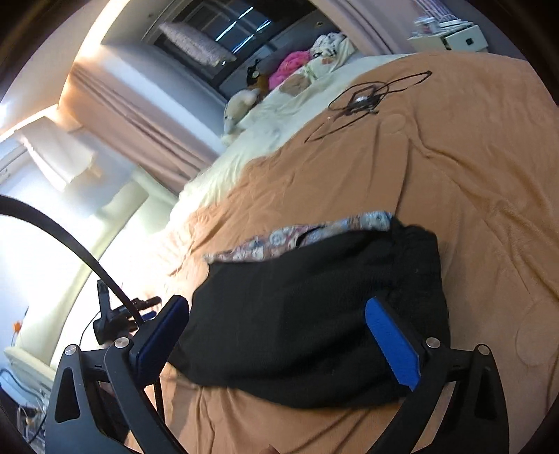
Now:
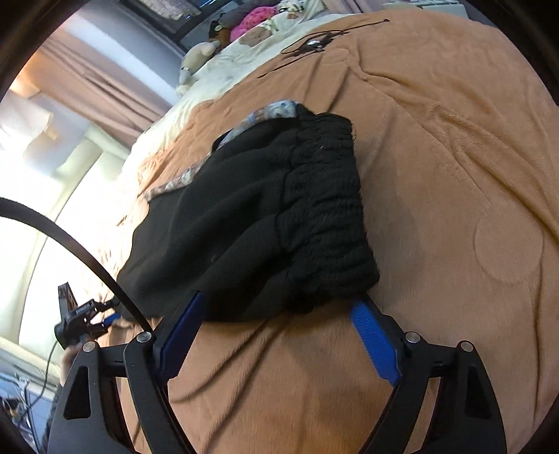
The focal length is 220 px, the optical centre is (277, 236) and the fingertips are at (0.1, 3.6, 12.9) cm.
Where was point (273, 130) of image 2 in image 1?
[365, 238]
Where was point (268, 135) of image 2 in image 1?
[360, 242]
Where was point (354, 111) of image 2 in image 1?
[425, 202]
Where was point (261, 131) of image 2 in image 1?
[353, 238]
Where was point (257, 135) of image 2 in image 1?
[349, 240]
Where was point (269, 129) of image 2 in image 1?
[362, 237]
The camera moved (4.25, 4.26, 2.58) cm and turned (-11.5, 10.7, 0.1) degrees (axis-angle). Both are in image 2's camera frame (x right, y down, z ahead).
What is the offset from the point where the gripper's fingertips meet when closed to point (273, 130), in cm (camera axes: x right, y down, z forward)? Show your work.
Same point in image 1: (365, 238)
Lens distortion: too large to triangulate
Depth by eye ≈ 13.6 cm
Right of the camera ≈ -0.3 cm
Down from the camera ≈ -7.2 cm
From the fingertips = (right, down, depth) - fingertips = (-0.3, -7.2, 13.6) - (0.1, 3.6, 12.9) = (-0.4, -10.8, 0.7) cm
Would closing now pinch that exact spot? no
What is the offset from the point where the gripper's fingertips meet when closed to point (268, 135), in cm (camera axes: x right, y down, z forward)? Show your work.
Same point in image 1: (360, 242)
Lens distortion: too large to triangulate
Depth by eye ≈ 13.7 cm
Right of the camera ≈ -0.6 cm
Down from the camera ≈ -6.8 cm
From the fingertips = (right, down, depth) - fingertips = (-0.6, -6.8, 13.7) - (0.1, 3.6, 12.9) = (-0.7, -10.4, 0.8) cm
Would closing now pinch that exact spot? no
